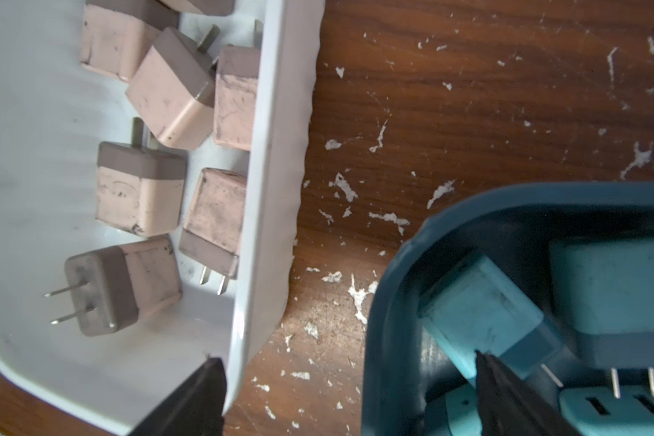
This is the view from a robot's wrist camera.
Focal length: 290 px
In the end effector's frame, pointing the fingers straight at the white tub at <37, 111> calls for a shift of 6.7 inches to the left and 2.4 inches up.
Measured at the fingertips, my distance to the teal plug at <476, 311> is 2.5 inches.
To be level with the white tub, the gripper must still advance 4.1 inches.
